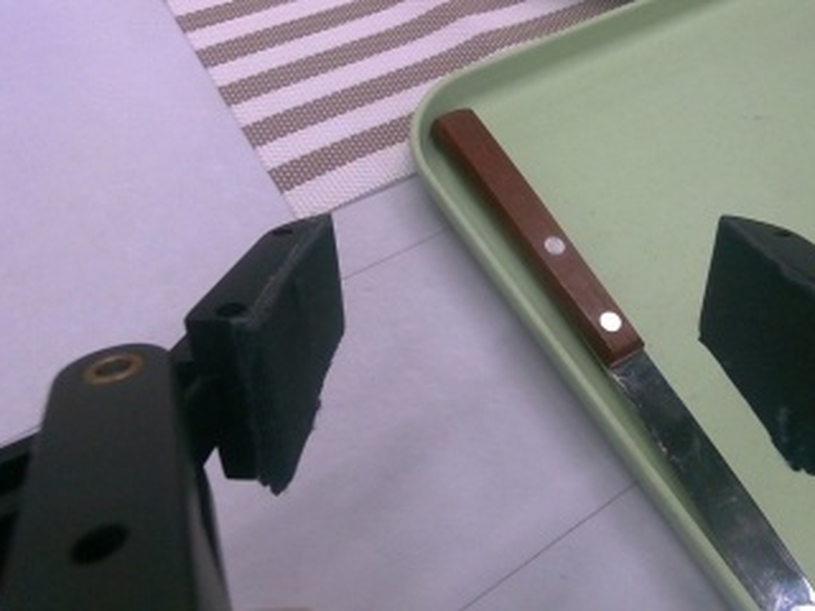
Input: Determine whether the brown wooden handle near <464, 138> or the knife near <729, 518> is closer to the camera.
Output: the knife
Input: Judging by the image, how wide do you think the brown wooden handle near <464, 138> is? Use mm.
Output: 13 mm
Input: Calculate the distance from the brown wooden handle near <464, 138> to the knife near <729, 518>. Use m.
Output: 0.132 m
